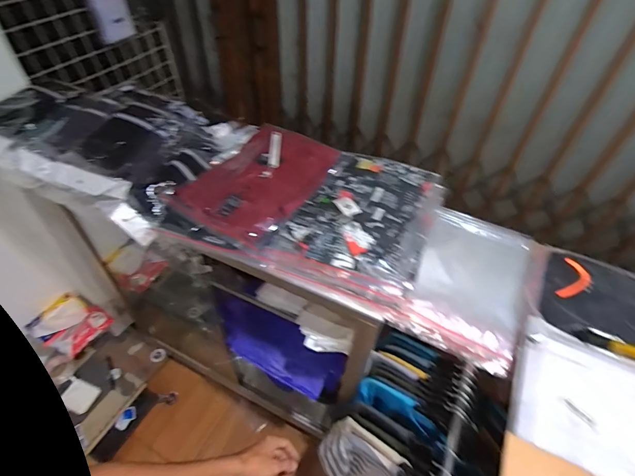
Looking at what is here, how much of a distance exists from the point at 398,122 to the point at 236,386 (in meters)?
1.49

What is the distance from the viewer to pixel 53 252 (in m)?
1.21

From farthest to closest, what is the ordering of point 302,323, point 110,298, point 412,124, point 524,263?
1. point 412,124
2. point 110,298
3. point 524,263
4. point 302,323

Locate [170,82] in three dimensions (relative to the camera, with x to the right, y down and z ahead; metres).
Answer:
(-0.614, -0.648, 1.436)

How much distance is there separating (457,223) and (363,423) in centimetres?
63.5

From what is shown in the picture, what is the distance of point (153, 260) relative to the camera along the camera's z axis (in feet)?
4.71

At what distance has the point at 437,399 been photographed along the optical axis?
0.82 metres

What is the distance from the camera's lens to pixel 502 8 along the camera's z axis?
1311 mm

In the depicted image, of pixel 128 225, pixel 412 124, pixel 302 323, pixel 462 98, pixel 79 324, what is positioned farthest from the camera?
pixel 412 124

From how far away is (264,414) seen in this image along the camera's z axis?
149.8cm

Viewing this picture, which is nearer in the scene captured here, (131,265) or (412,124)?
(131,265)

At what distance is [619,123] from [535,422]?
4.376 feet

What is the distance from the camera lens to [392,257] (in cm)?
67.3

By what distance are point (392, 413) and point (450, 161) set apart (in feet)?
4.41

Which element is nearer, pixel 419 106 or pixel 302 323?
pixel 302 323

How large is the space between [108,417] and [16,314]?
0.50 meters

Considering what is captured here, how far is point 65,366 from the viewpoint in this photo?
1.22 metres

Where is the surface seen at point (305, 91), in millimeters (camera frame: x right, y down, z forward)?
(-70, -840, 1980)

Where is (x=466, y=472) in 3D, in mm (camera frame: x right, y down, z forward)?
(346, 543, 799)

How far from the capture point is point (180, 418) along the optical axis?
1481 millimetres

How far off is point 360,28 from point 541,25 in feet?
2.42

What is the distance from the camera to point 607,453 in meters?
0.56

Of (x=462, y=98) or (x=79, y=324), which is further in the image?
(x=462, y=98)
